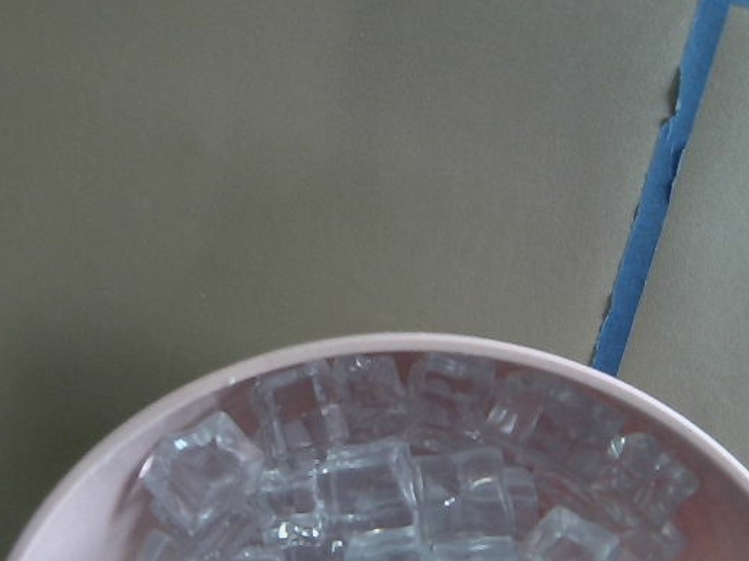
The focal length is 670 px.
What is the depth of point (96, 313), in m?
0.243
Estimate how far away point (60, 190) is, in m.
0.237
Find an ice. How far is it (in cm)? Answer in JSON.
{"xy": [206, 464], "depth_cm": 18.6}
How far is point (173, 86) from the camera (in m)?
0.231
